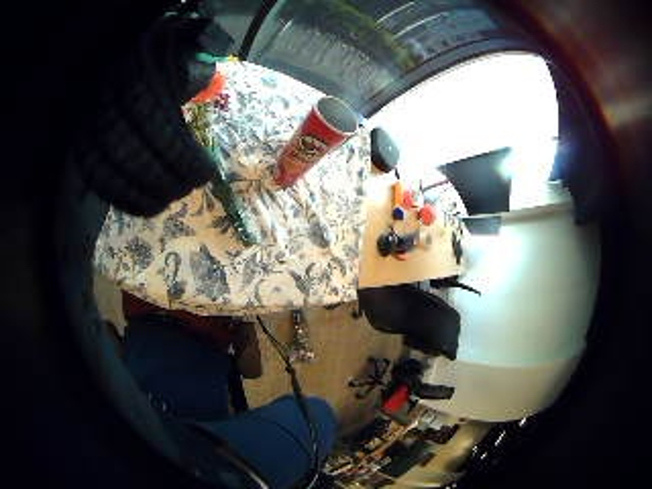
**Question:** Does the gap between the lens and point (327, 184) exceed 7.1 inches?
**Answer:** yes

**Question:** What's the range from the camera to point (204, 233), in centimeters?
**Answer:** 22.9 centimeters

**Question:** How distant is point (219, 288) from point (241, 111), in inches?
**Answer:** 15.4 inches

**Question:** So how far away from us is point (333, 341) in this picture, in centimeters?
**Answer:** 129.8 centimeters

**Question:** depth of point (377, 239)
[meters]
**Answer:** 0.477 meters

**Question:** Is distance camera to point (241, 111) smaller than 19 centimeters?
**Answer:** no

